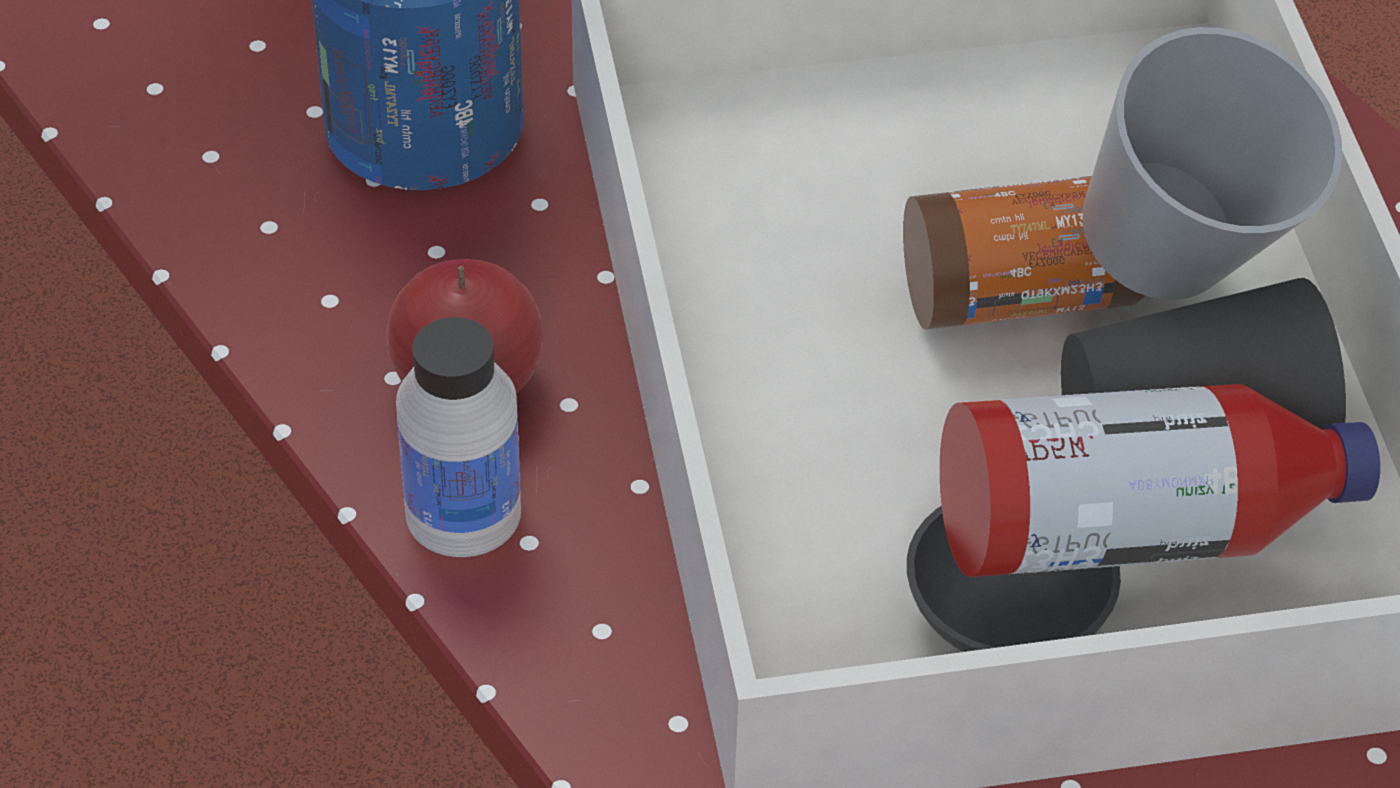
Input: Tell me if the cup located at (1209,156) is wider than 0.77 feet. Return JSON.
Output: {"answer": false}
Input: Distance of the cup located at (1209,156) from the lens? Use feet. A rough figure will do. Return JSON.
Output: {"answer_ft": 4}
